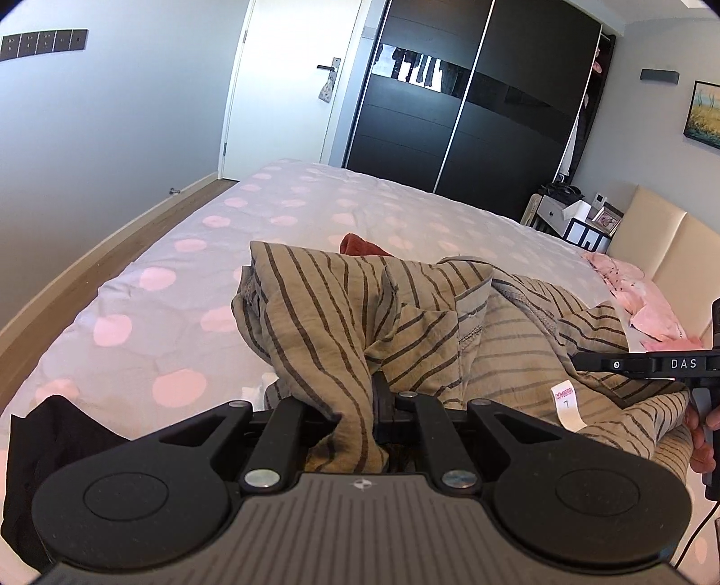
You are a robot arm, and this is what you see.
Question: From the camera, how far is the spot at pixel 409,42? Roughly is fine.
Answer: approximately 180 cm

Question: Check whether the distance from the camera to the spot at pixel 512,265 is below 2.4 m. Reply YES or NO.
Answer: YES

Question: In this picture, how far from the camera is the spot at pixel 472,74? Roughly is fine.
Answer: approximately 188 cm

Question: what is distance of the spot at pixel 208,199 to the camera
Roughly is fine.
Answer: approximately 205 cm

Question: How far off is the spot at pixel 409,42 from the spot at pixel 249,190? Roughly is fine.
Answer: approximately 177 cm

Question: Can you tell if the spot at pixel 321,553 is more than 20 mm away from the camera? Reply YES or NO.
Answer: YES

